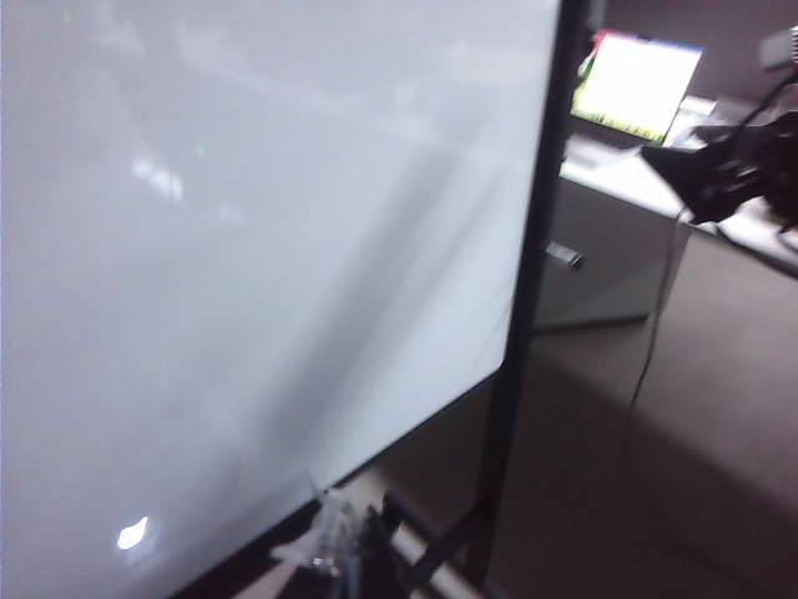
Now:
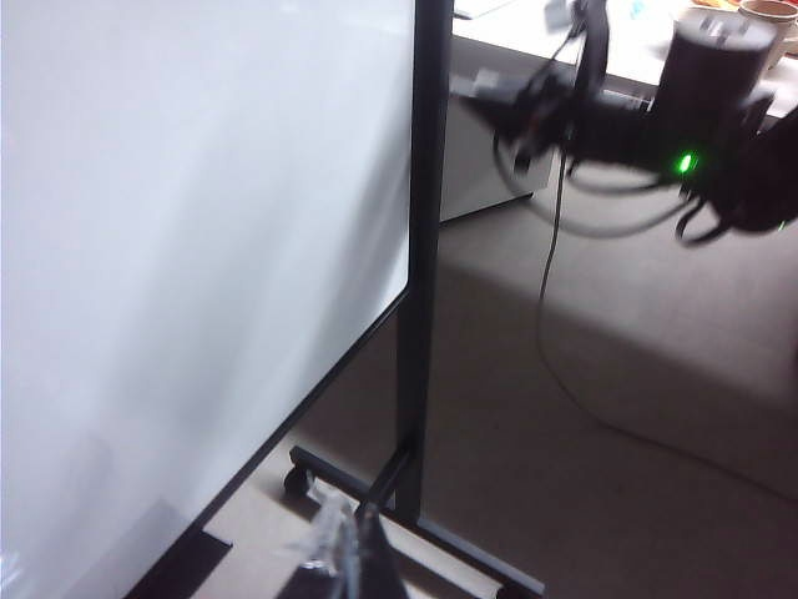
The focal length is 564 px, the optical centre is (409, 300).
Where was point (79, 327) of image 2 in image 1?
[306, 335]
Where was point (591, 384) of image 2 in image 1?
[677, 506]
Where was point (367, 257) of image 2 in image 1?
[472, 334]
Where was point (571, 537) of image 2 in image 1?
out of view
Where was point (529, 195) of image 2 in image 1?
[644, 317]
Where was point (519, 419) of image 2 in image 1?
[597, 522]
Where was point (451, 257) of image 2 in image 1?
[558, 359]
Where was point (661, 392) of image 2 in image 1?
[749, 529]
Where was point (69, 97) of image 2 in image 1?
[335, 221]
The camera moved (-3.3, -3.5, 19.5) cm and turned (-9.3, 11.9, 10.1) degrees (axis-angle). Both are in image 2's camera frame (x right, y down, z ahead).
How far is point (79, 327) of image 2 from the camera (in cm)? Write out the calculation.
Same point in image 1: (306, 335)
Lens distortion: small
Corrected for the turn = (306, 335) rotated by (9.3, -11.9, -10.1) degrees = (179, 272)
Parallax in x = 179 - 79 = 100 px
Pixels from centre = 179 - 409 = -230 px
Depth = (focal length * move right - pixels from centre * move ahead) / parallax = (564 * (-3.3) - (-230) * 19.5) / 100 = (-1861.2 - (-4485)) / 100 = 2623.8 / 100 = 26.2 cm
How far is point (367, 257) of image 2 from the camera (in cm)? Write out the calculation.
Same point in image 1: (472, 334)
Lens distortion: small
Corrected for the turn = (472, 334) rotated by (9.3, -11.9, -10.1) degrees = (352, 241)
Parallax in y = 241 - 257 = -16 px
Pixels from centre = 241 - 300 = -59 px
Depth = (focal length * move down - pixels from centre * move ahead) / parallax = (564 * (-3.5) - (-59) * 19.5) / (-16) = (-1974 - (-1150.5)) / (-16) = -823.5 / (-16) = 51.5 cm
